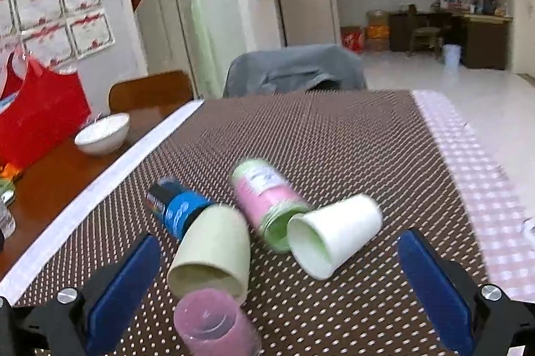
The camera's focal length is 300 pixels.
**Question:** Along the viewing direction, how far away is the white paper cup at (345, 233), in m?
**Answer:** Approx. 0.28 m

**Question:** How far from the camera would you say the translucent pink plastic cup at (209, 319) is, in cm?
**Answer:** Approx. 20 cm

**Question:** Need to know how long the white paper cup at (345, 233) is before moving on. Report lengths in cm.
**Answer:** Approx. 11 cm

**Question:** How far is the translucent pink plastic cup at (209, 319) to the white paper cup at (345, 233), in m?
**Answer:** Approx. 0.15 m

